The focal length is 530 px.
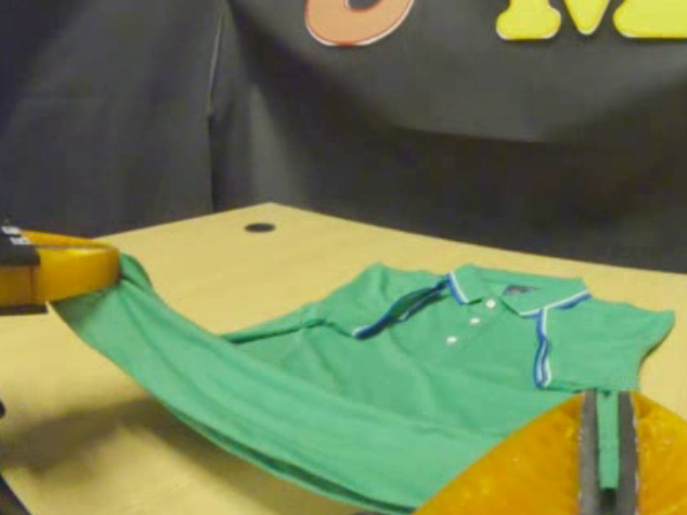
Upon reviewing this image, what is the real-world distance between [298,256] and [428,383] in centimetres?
39.4

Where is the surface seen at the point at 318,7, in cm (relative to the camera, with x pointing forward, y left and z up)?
(96.2, 9.9, 54.9)

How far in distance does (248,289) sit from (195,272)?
112 mm

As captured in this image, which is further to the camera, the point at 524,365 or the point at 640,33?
the point at 640,33

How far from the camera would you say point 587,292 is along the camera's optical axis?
1.800 ft

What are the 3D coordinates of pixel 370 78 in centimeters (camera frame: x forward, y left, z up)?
(89.2, -3.2, 35.5)

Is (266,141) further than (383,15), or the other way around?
(266,141)

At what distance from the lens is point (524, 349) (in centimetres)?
46.5

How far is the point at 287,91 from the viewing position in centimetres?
106.7

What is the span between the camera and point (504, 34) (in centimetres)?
70.4

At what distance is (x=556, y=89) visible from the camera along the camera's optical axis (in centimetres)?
65.8

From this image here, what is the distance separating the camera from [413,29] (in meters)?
0.820

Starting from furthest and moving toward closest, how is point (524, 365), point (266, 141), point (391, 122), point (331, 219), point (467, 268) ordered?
point (266, 141)
point (331, 219)
point (391, 122)
point (467, 268)
point (524, 365)

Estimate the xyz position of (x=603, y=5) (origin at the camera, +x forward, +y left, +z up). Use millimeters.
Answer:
(568, -330, 397)

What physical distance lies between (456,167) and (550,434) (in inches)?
29.74

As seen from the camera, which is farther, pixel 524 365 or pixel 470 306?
pixel 470 306

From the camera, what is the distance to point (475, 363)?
457 mm

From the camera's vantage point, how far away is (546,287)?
0.586m

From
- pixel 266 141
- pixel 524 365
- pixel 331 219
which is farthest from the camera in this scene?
pixel 266 141

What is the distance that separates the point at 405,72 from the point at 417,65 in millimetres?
25

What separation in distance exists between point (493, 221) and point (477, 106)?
212mm

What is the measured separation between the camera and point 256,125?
1164 millimetres

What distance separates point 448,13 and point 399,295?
0.537 metres
